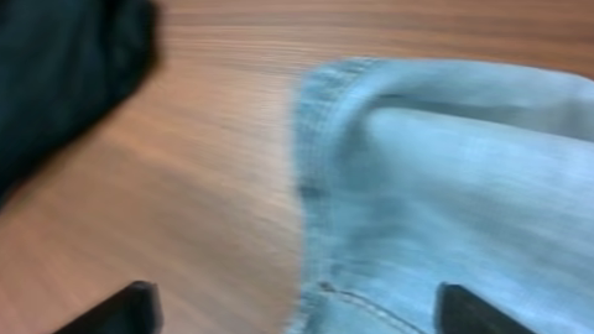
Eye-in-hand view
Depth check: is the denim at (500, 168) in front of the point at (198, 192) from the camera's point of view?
Yes
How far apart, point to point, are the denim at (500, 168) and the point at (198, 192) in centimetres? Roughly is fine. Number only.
21
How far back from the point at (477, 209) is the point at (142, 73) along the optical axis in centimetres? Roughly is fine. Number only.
19
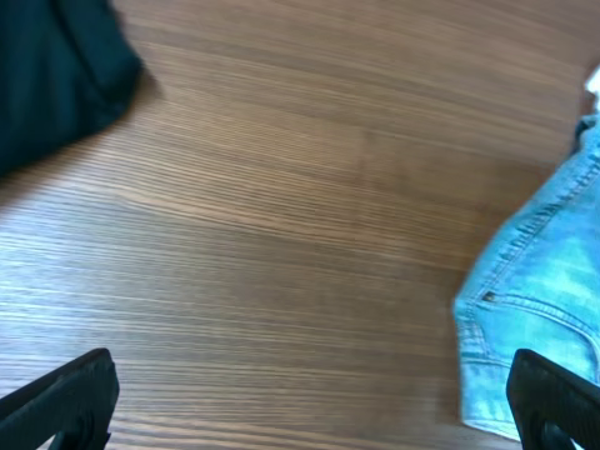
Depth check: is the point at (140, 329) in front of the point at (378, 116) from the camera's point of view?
Yes
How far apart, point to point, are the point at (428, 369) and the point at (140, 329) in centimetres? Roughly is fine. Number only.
19
